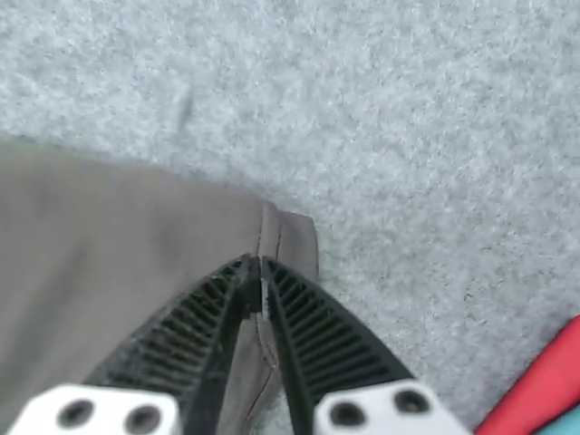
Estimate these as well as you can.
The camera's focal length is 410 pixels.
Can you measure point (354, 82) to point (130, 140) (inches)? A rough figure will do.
Just about 4 inches.
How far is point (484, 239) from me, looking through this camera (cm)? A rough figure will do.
18 centimeters from the camera.
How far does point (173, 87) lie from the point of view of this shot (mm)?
165 millimeters or so.
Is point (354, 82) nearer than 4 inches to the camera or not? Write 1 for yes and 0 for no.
0
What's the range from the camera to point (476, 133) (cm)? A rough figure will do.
Looks like 17 centimeters.
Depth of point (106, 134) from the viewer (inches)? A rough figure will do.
7 inches from the camera.
